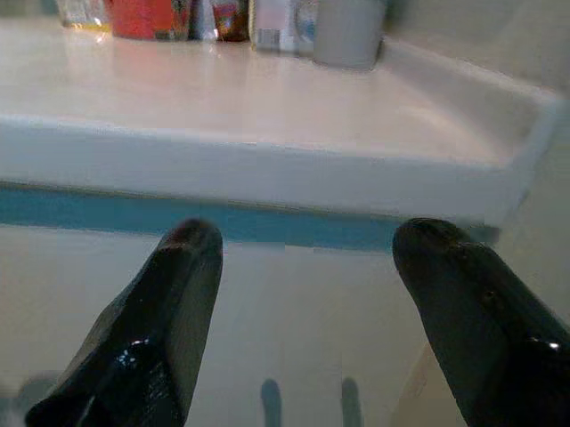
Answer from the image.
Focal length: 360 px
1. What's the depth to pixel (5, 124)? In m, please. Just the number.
0.178
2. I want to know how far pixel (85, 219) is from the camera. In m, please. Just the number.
0.217
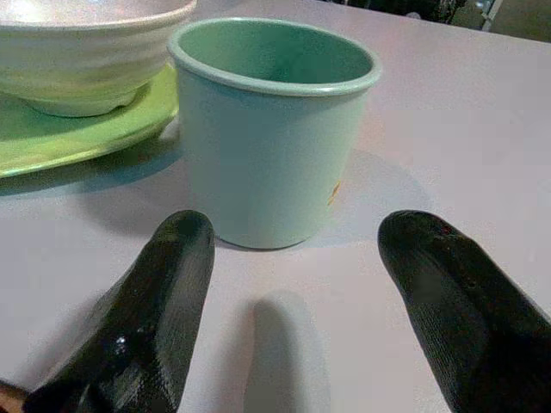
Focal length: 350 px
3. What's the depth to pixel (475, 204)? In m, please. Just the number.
0.209
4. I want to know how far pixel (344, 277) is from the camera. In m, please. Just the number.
0.154
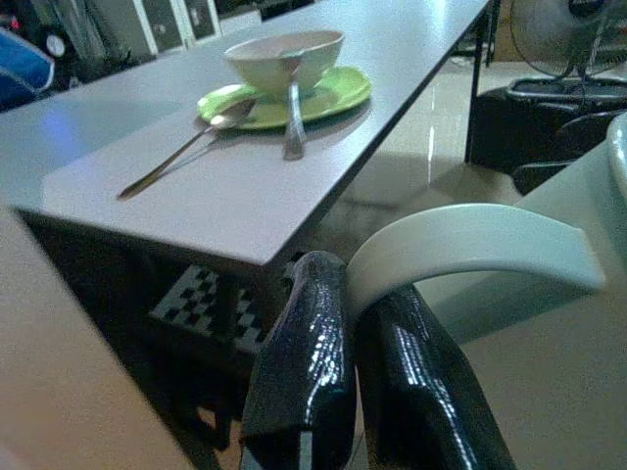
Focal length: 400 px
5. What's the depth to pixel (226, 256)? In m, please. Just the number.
0.285
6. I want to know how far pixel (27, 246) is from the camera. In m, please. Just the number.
0.316
